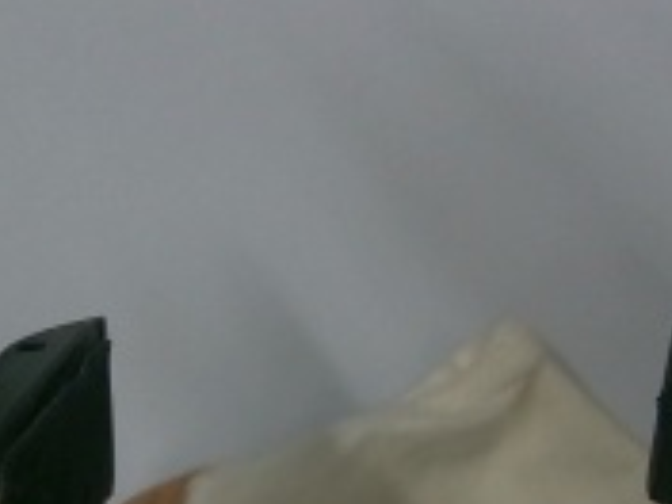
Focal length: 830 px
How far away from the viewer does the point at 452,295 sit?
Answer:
The point at 452,295 sits about 0.152 metres away.
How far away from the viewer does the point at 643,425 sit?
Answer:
The point at 643,425 sits about 0.137 metres away.
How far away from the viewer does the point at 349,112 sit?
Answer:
The point at 349,112 sits about 0.173 metres away.
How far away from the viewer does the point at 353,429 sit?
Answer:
The point at 353,429 sits about 0.141 metres away.
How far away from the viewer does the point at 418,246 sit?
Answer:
The point at 418,246 sits about 0.157 metres away.
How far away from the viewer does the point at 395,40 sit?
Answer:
The point at 395,40 sits about 0.181 metres away.
